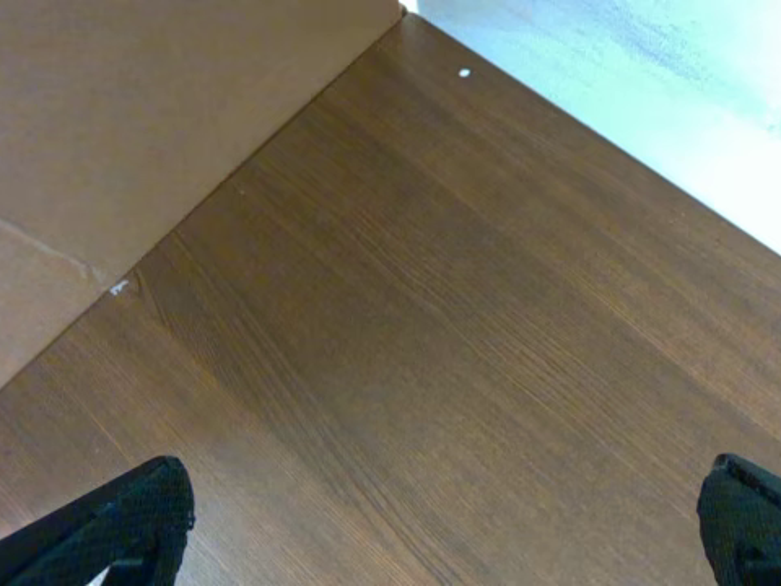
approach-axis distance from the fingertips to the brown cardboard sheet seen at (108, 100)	34.5 cm
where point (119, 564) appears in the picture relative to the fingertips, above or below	below
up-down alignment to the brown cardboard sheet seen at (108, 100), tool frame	3.1 cm up
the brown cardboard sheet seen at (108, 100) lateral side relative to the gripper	left
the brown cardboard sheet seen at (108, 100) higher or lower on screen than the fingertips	higher
